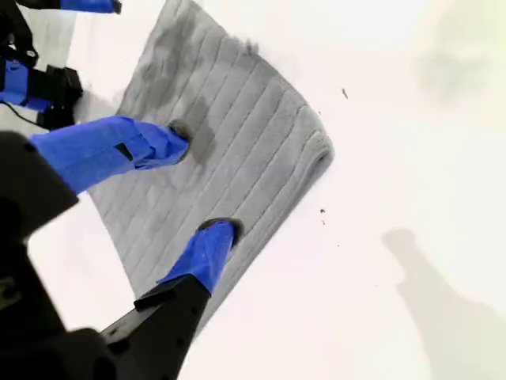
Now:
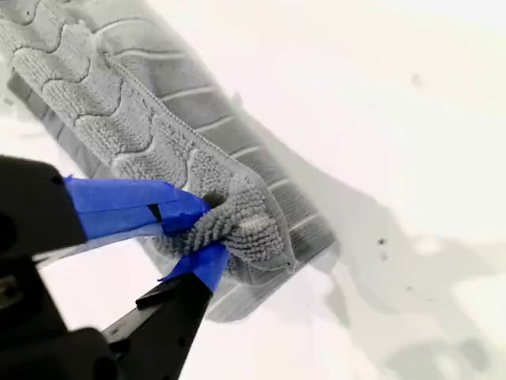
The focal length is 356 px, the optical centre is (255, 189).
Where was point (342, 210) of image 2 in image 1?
[312, 213]
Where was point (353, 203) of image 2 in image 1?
[319, 207]
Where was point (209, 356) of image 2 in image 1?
[211, 359]
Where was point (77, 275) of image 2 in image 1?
[129, 290]
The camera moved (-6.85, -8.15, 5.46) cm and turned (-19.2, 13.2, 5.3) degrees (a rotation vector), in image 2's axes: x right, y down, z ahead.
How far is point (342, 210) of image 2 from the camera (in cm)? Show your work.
Same point in image 1: (312, 213)
Lens distortion: small
Without the rotation = (312, 213) rotated by (19.2, -13.2, -5.3) degrees = (226, 90)
Disparity in y = 90 − 210 = -120 px
Pixels from centre = 90 − 189 = -99 px
Depth = (focal length × move down − pixels from centre × move ahead) / disparity = (356 × (-8.15) − (-99) × 5.46) / (-120) = (-2901.4 − (-540.54)) / (-120) = -2360.86 / (-120) = 19.7 cm
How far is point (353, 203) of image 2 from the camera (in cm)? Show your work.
Same point in image 1: (319, 207)
Lens distortion: small
Without the rotation = (319, 207) rotated by (19.2, -13.2, -5.3) degrees = (232, 83)
Disparity in x = 232 − 353 = -121 px
Pixels from centre = 232 − 255 = -23 px
Depth = (focal length × move right − pixels from centre × move ahead) / disparity = (356 × (-6.85) − (-23) × 5.46) / (-121) = (-2438.6 − (-125.58)) / (-121) = -2313.02 / (-121) = 19.1 cm
